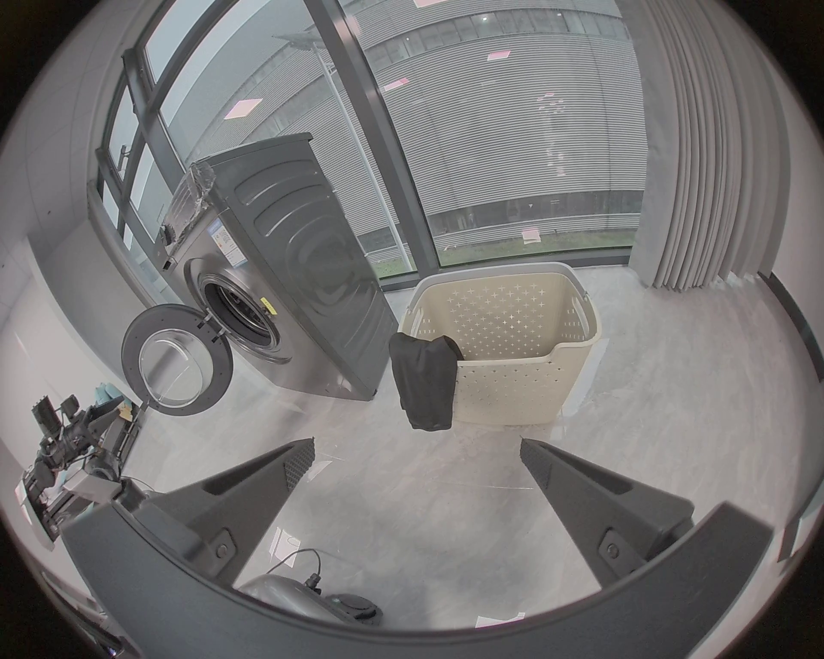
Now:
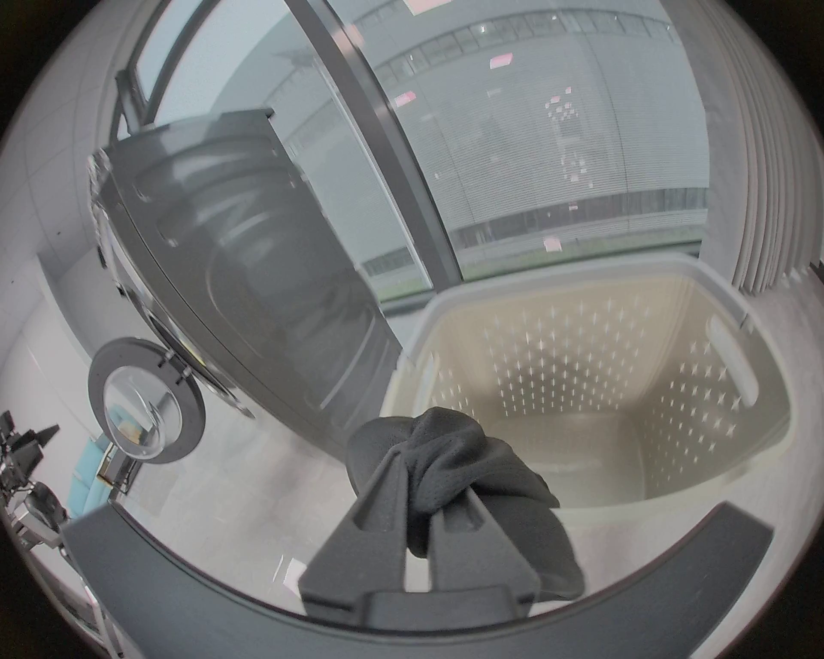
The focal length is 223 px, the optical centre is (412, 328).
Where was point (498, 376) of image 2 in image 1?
[458, 326]
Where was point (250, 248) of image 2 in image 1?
[307, 242]
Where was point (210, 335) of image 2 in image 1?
[288, 295]
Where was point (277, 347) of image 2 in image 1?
[322, 306]
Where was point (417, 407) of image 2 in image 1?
[412, 334]
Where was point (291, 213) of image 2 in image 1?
[327, 217]
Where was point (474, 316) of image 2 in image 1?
[442, 291]
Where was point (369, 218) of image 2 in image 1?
[369, 214]
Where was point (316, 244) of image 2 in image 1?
[342, 239]
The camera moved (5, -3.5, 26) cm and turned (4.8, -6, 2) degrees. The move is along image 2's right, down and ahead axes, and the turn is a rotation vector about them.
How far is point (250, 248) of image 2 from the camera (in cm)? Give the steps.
Match in image 1: (307, 242)
Lens distortion: too large to triangulate
Depth ≈ 31.5 cm
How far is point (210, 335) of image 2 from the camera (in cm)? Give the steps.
Match in image 1: (288, 295)
Lens distortion: too large to triangulate
Depth ≈ 25.3 cm
